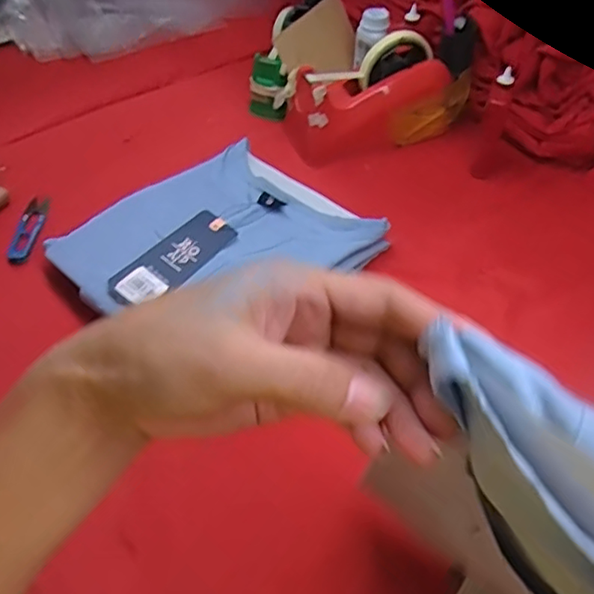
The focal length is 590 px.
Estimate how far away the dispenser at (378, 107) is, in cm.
69.1
